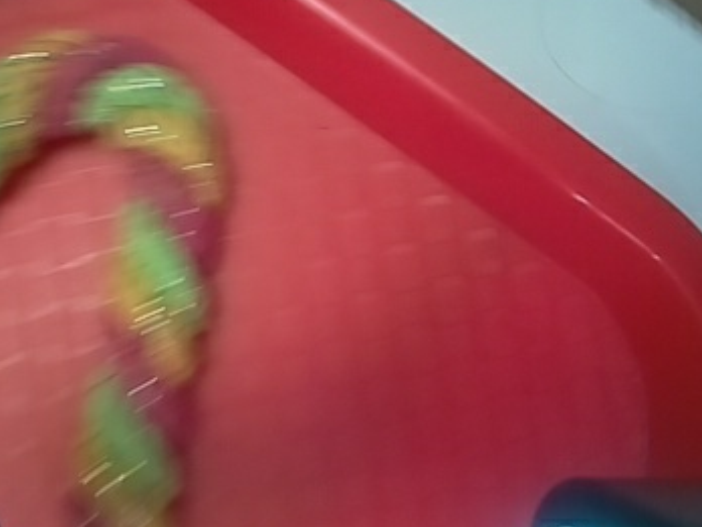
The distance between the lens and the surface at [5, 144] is 116 millimeters.
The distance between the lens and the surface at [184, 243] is 120 millimeters.
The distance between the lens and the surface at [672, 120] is 152 millimeters.
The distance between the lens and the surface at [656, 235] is 128 millimeters.
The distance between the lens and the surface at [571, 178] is 128 millimeters.
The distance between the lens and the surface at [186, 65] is 133 millimeters.
